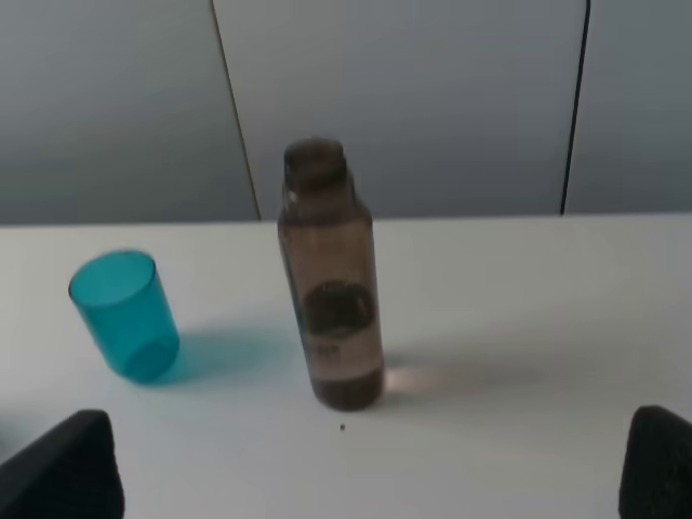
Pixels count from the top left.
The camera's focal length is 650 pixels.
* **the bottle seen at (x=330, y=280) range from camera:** 439 millimetres
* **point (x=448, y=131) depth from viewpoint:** 770 millimetres
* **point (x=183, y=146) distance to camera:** 839 millimetres
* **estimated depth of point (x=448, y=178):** 813 millimetres
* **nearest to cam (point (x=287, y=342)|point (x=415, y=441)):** Point (x=415, y=441)
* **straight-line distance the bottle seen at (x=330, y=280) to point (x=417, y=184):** 416 millimetres
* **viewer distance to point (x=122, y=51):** 763 millimetres
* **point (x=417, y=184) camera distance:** 825 millimetres
